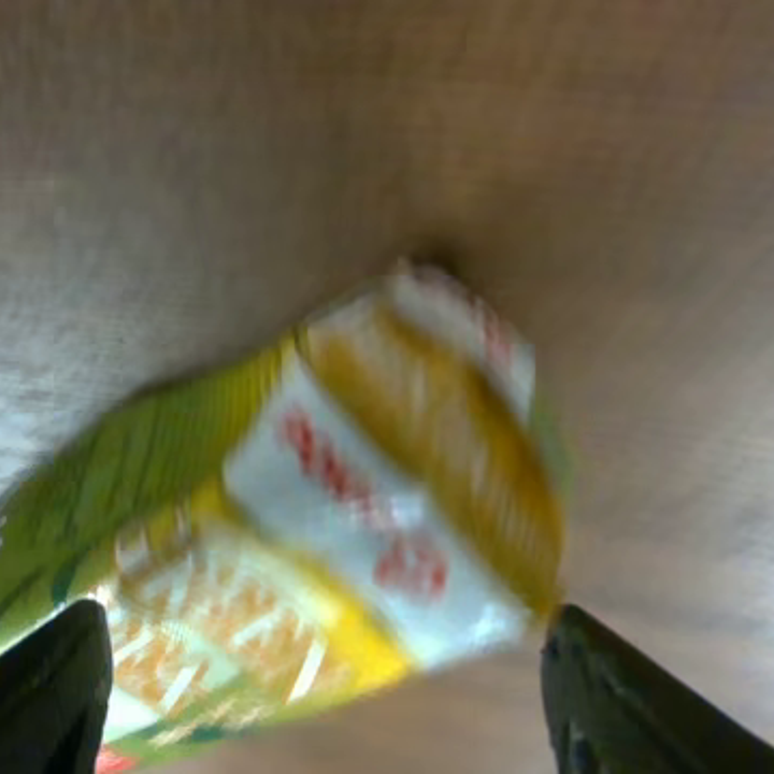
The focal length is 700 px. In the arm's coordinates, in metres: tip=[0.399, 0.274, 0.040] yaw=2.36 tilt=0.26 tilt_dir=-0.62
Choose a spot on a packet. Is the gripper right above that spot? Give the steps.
Packet: pixel (297, 514)
Where the gripper would land: (328, 620)
Gap right in the image: about -0.006 m
Gap up in the image: about 0.013 m
Image right, in the arm's axes = (cos(yaw), sin(yaw)) = (cos(2.36), sin(2.36)) = (-0.710, 0.704)
Image up, in the arm's axes = (-sin(yaw), cos(yaw)) = (-0.704, -0.710)
Move = gap right * image right + gap up * image up = -0.006 * (-0.710, 0.704) + 0.013 * (-0.704, -0.710) = (-0.005, -0.013) m
Target = tip + move = (0.399, 0.274) + (-0.005, -0.013) = (0.394, 0.261) m
Length of the move = sqrt((-0.005)^2 + (-0.013)^2) = 0.014 m
Lined up (within 0.02 m)? 0.014 < 0.02, so yes
